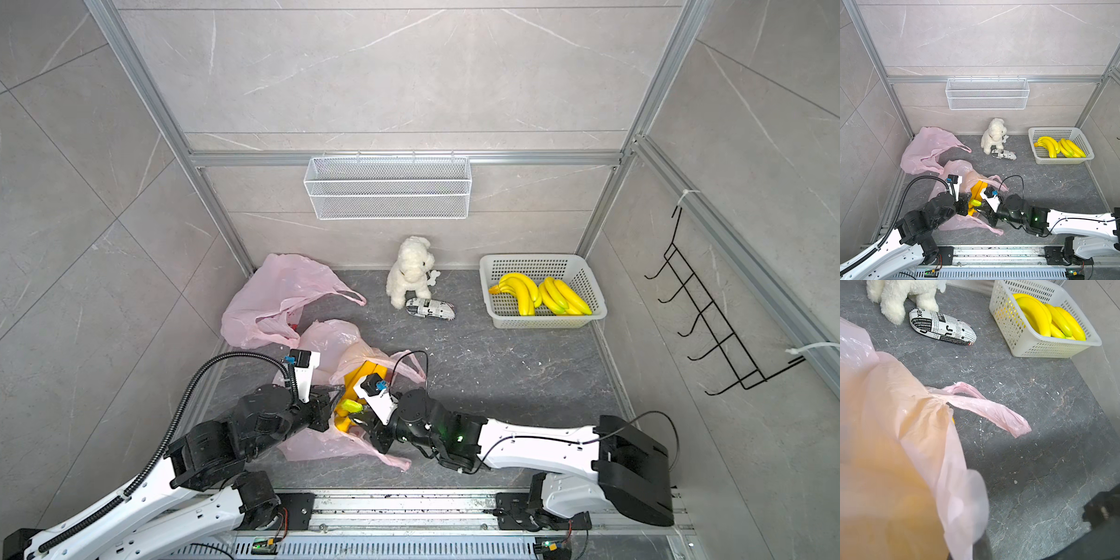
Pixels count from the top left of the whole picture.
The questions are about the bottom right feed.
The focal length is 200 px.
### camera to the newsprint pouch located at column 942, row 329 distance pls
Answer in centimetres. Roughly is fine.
45 centimeters

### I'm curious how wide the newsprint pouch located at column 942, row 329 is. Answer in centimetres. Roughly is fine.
6 centimeters

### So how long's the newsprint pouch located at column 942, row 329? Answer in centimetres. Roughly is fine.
16 centimeters

